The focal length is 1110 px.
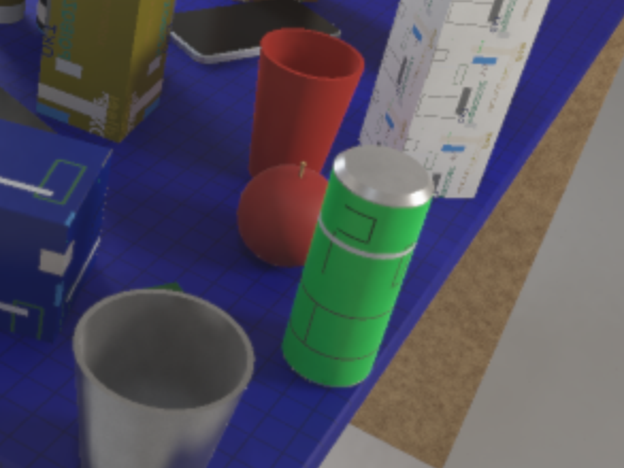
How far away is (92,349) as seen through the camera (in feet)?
1.683

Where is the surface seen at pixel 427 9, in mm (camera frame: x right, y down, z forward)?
(77, -151, 746)

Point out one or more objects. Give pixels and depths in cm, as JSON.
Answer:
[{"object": "cup", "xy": [156, 371], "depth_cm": 54.6}, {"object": "box", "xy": [463, 32], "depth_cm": 73.1}, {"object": "can", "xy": [356, 264], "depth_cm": 57.0}]

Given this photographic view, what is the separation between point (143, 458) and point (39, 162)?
0.620 feet

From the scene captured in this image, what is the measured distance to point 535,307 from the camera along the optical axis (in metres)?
2.305

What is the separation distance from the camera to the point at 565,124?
4.893 feet

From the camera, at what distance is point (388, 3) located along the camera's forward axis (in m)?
1.086

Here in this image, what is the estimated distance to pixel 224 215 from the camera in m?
0.735

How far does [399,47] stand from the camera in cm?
78.8

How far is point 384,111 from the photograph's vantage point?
810 millimetres

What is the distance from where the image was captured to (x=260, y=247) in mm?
678

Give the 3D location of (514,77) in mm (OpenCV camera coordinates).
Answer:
(138, -107, 764)
